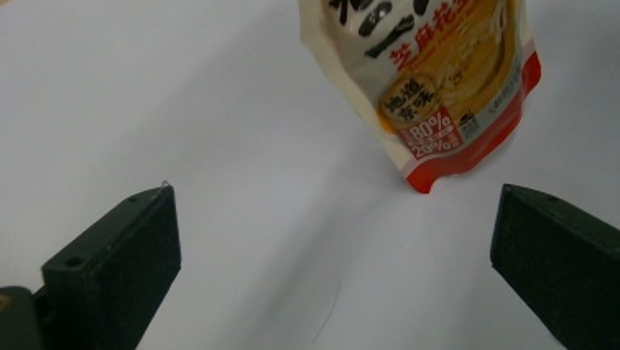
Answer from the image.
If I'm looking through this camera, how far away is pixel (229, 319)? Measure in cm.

~16.1 centimetres

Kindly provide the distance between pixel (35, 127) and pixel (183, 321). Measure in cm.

~16.2 centimetres

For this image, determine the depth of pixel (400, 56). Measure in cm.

~13.5 centimetres

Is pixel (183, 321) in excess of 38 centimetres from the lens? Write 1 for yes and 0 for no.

0

